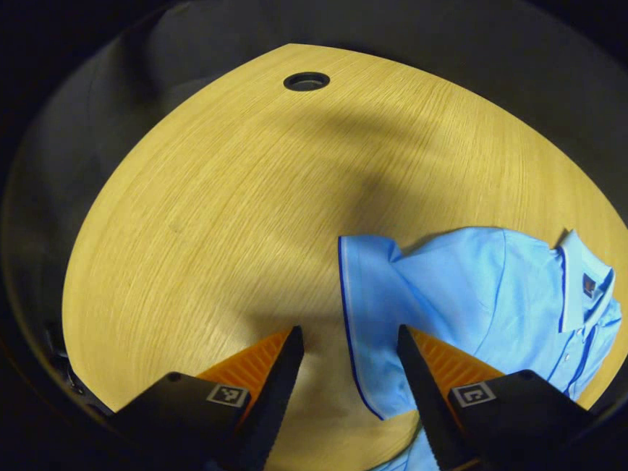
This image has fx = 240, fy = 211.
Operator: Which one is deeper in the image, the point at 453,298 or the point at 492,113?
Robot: the point at 492,113
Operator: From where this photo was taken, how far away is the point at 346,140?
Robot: 7.1 inches
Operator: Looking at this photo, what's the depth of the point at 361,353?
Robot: 5.2 inches
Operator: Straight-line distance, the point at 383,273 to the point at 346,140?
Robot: 5.0 inches
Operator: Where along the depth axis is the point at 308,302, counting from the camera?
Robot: 5.7 inches
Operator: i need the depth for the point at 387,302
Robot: 5.6 inches
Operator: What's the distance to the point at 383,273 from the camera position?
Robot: 5.8 inches
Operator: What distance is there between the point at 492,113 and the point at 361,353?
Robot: 13.2 inches
